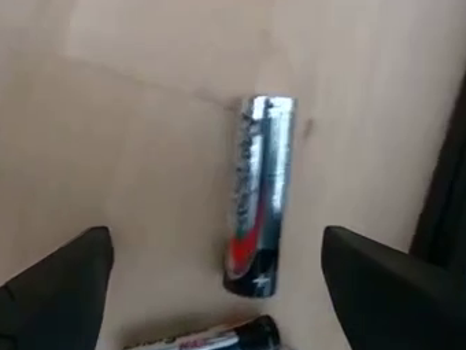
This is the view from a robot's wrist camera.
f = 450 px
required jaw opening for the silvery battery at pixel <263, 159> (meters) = 0.012
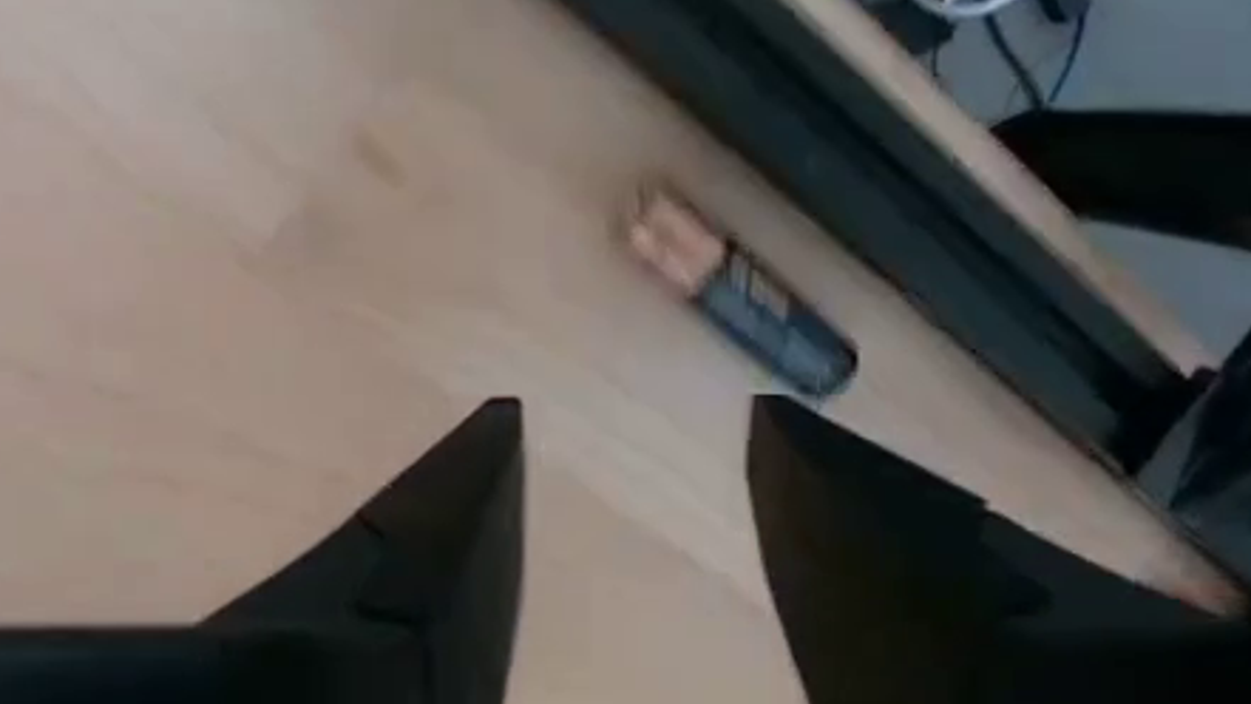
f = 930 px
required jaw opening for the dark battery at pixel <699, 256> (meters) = 0.013
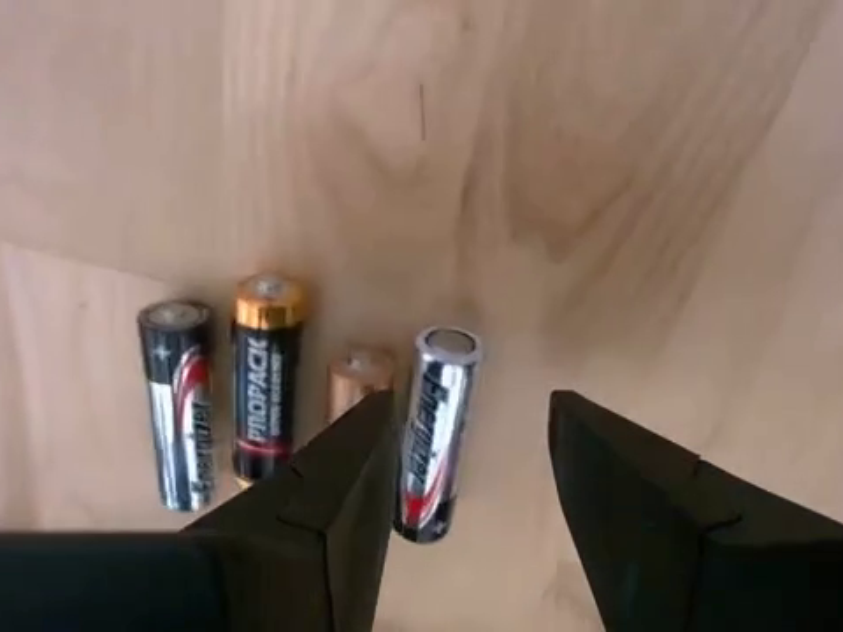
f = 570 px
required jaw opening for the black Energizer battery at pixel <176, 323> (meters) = 0.012
